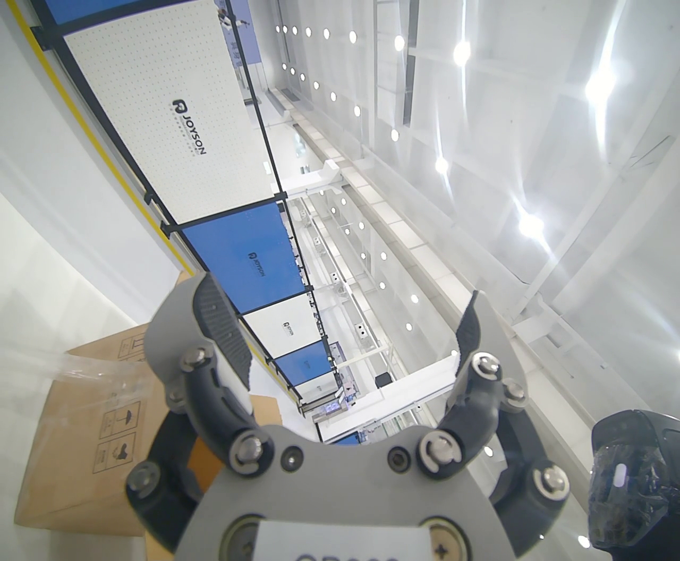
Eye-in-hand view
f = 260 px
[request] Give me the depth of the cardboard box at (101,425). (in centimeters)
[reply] roughly 28.5 cm
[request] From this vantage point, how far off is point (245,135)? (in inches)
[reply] roughly 80.5 in
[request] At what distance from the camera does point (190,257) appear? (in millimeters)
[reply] roughly 2634 mm
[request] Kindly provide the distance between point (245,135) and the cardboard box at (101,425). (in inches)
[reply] roughly 90.4 in
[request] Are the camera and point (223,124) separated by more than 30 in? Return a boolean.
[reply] true
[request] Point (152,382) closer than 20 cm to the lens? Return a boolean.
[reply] false
